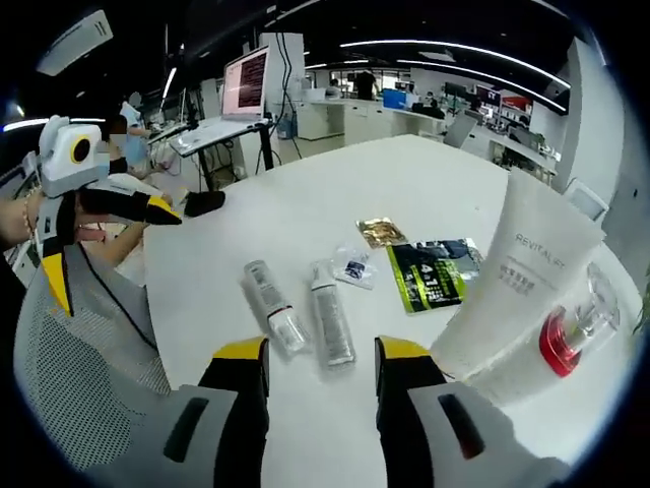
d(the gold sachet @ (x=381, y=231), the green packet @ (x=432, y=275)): 11.1 cm
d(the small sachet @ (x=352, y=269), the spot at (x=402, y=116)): 265.3 cm
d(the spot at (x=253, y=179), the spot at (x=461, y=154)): 85.1 cm
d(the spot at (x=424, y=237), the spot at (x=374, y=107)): 259.4 cm
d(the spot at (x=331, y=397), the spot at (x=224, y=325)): 14.1 cm
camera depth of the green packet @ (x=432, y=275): 25.6 cm
